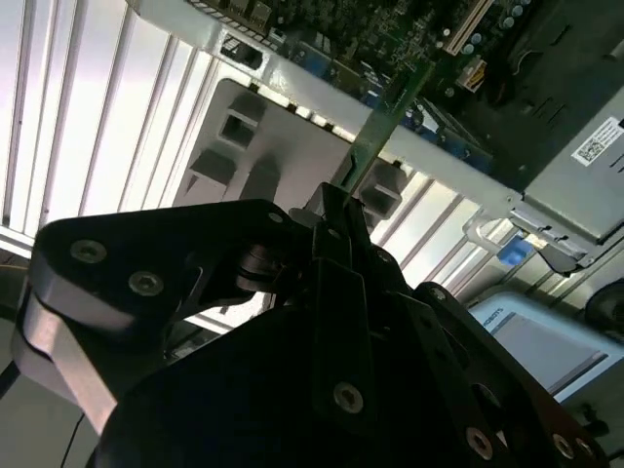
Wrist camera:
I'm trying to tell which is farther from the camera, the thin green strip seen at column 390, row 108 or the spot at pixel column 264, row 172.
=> The spot at pixel column 264, row 172
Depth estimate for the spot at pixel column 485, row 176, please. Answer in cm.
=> 21.4 centimetres
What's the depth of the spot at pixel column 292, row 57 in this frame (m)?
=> 0.224 metres
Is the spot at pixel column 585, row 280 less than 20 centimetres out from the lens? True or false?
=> False
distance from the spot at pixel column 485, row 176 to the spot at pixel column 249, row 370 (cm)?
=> 18.9 centimetres
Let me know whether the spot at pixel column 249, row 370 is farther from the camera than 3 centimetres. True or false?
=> True
